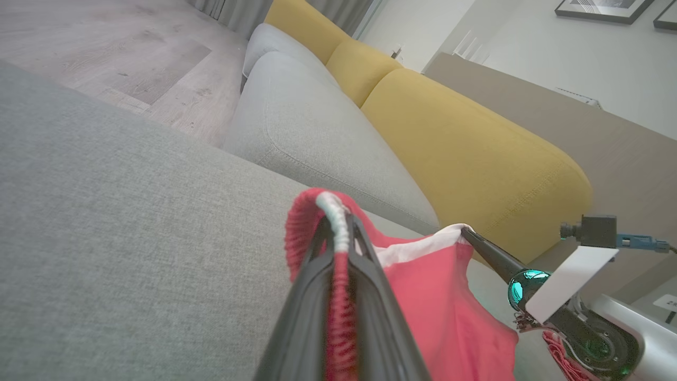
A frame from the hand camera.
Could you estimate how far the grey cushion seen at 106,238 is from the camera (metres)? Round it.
roughly 0.13 metres
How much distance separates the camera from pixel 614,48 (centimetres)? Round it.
roughly 103 centimetres
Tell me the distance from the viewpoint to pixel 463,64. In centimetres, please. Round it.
roughly 143 centimetres
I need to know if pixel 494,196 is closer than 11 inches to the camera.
no
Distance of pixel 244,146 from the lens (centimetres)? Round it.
roughly 49 centimetres
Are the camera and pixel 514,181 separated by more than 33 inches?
no
